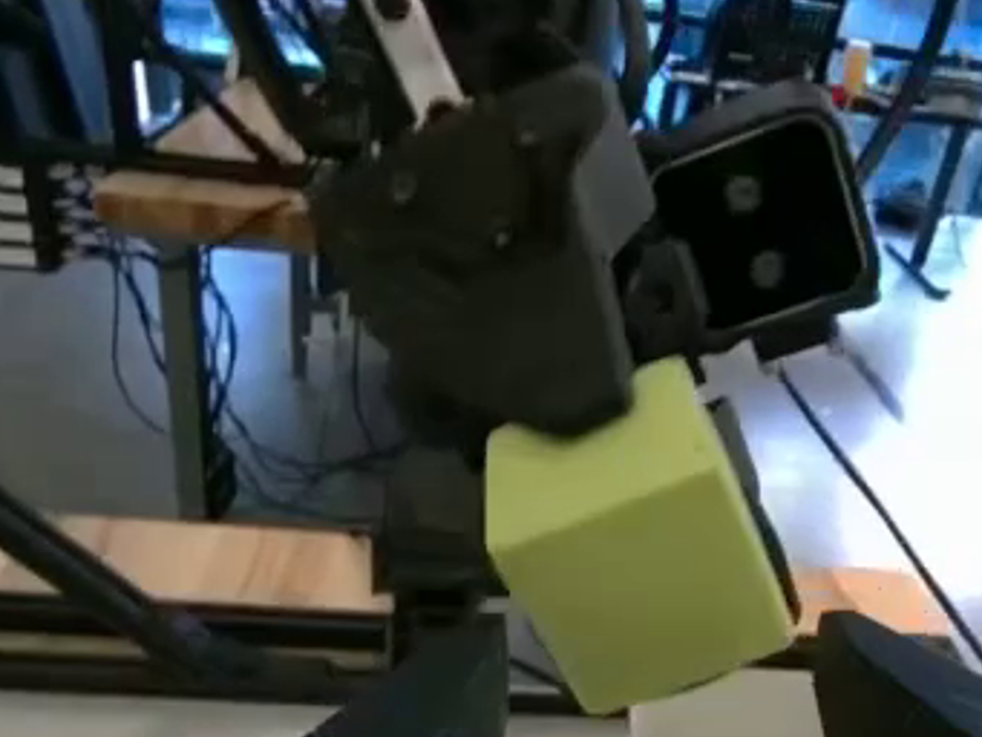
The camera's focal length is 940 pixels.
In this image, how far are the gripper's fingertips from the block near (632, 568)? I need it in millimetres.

That's about 13 millimetres.

